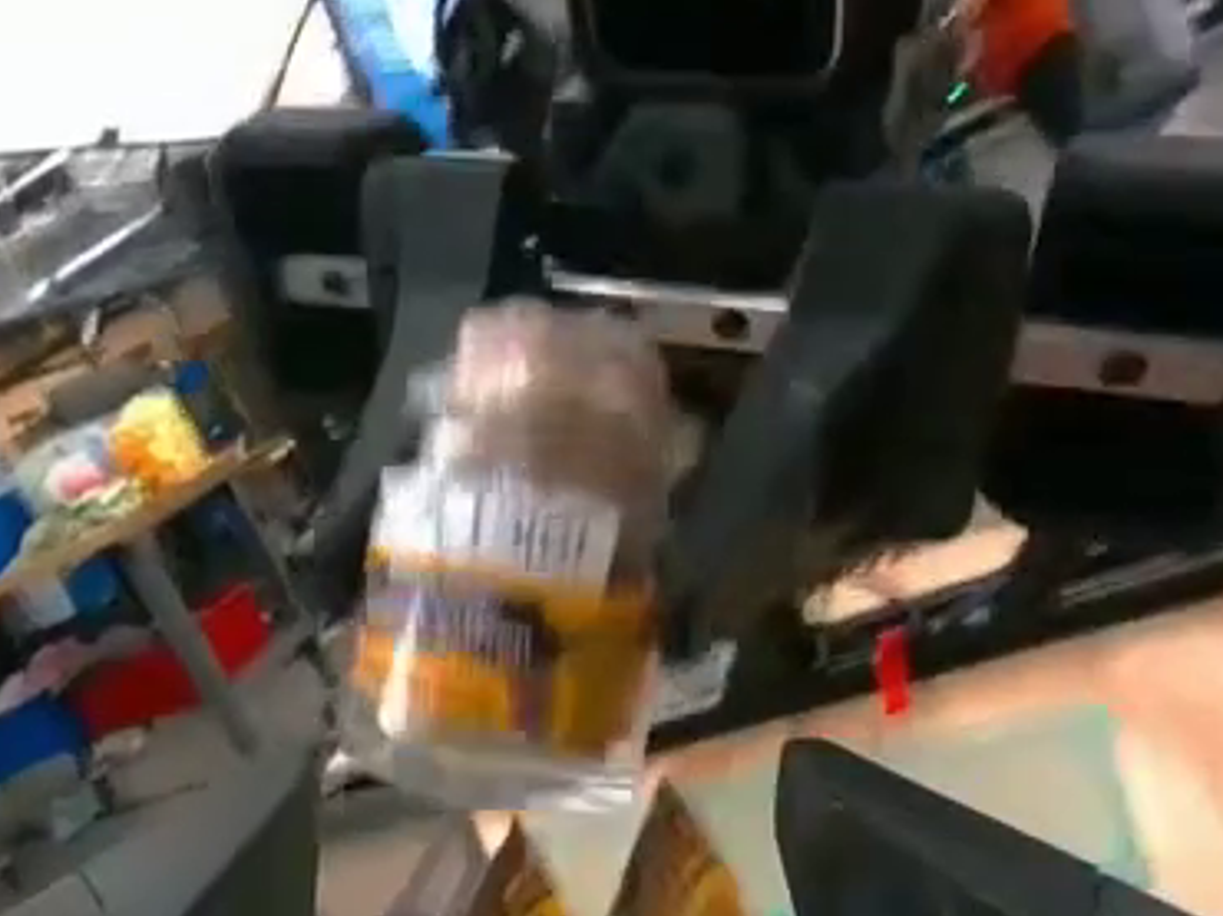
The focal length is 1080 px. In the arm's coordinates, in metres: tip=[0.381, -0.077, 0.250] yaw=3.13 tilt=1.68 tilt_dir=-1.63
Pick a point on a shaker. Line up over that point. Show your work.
Shaker: pixel (513, 586)
Going straight down, the gripper lands: below the image
Offset right in the image ≈ 0.004 m
Offset up in the image ≈ 0.021 m
Image right, in the arm's axes = (cos(yaw), sin(yaw)) = (cos(3.13), sin(3.13)) = (-1.000, 0.012)
Image up, in the arm's axes = (-sin(yaw), cos(yaw)) = (-0.012, -1.000)
Move = offset right × image right + offset up × image up = 0.004 × (-1.000, 0.012) + 0.021 × (-0.012, -1.000) = (-0.004, -0.021) m
New position = tip + move = (0.381, -0.077) + (-0.004, -0.021) = (0.377, -0.098) m
Length of the move = √((-0.004)² + (-0.021)²) = 0.021 m
Lined up to begin with (within 0.02 m)? 0.021 ≥ 0.02, so no
